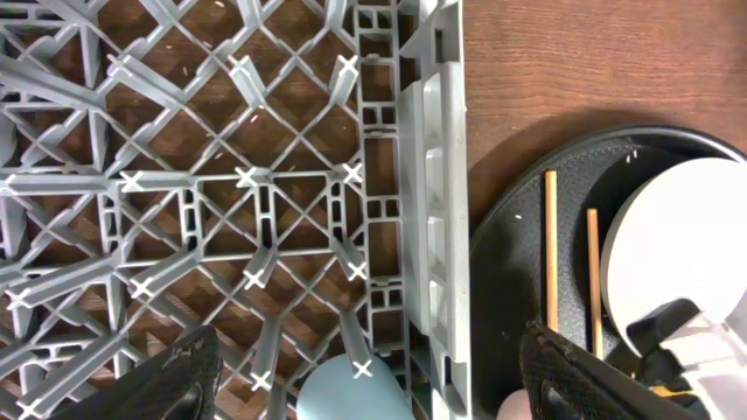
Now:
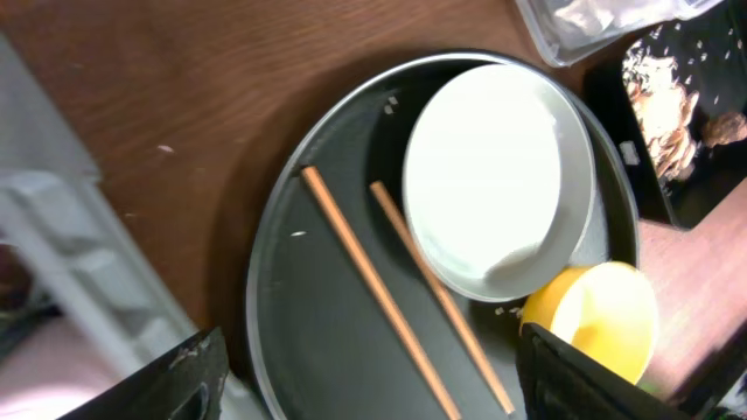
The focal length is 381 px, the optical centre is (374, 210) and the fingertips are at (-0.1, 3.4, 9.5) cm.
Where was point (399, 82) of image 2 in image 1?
[645, 142]
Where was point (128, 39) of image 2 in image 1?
[481, 23]
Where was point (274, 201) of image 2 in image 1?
[516, 187]
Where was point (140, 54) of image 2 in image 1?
[482, 36]
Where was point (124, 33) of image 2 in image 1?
[480, 18]
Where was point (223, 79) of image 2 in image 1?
[523, 78]
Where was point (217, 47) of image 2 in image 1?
[531, 55]
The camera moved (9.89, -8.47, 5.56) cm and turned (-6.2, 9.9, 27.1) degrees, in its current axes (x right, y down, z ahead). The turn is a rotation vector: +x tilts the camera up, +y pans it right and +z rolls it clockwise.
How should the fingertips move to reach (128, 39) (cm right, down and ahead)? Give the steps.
Match in image 1: (481, 23)
Lens distortion: small
With the camera's turn undone = (481, 23) rotated by (6.2, -9.9, -27.1) degrees = (309, -42)
Disparity in x = 309 − 128 = 181 px
Pixels from centre = 309 − 374 = -65 px
Depth = (focal length × move right − pixels from centre × move ahead) / disparity = (381 × 9.89 − (-65) × 5.56) / 181 = (3768.09 − (-361.4)) / 181 = 4129.49 / 181 = 22.8 cm
Right of the camera ≈ -14.9 cm
Down from the camera ≈ -10.5 cm
Offset = (right, down, depth) − fingertips = (-14.9, -10.5, 22.8) − (-0.1, 3.4, 9.5) = (-14.8, -13.9, 13.3) cm
Would closing now pinch that exact spot? no
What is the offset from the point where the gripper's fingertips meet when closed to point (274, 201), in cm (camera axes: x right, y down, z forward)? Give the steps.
Match in image 1: (516, 187)
Lens distortion: small
With the camera's turn undone = (516, 187) rotated by (6.2, -9.9, -27.1) degrees = (415, 102)
Disparity in x = 415 − 274 = 141 px
Pixels from centre = 415 − 374 = 41 px
Depth = (focal length × move right − pixels from centre × move ahead) / disparity = (381 × 9.89 − 41 × 5.56) / 141 = (3768.09 − 227.96) / 141 = 3540.13 / 141 = 25.1 cm
Right of the camera = (x − centre x) × depth / focal length = (274 − 374) × 25.1 / 381 = -6.6 cm
Down from the camera = (y − centre y) × depth / focal length = (201 − 210) × 25.1 / 381 = -0.6 cm
Offset = (right, down, depth) − fingertips = (-6.6, -0.6, 25.1) − (-0.1, 3.4, 9.5) = (-6.5, -4.0, 15.6) cm
Would closing now pinch that exact spot? no
